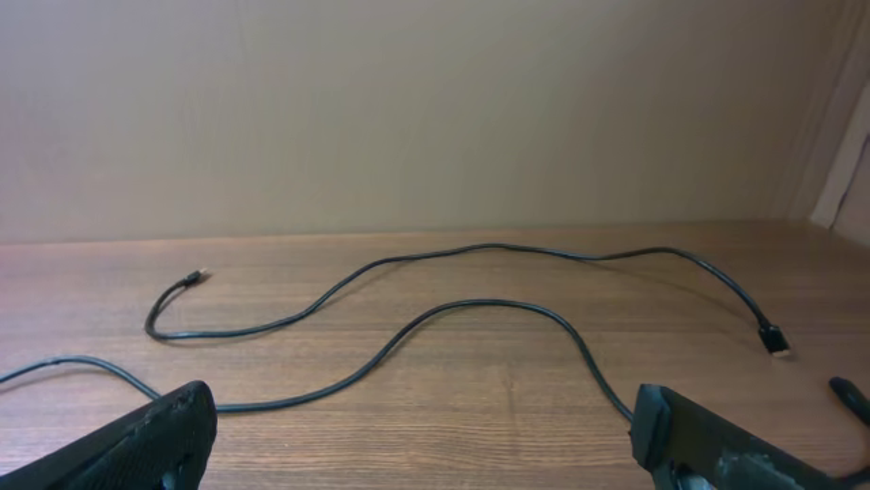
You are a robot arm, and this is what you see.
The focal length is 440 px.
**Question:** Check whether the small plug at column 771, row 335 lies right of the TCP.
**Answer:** Yes.

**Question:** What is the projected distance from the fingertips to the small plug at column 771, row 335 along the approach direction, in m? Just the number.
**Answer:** 0.234

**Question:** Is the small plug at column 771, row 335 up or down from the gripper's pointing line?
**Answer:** down

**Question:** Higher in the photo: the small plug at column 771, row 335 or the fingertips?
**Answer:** The small plug at column 771, row 335.

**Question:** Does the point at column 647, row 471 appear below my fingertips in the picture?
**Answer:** Yes.

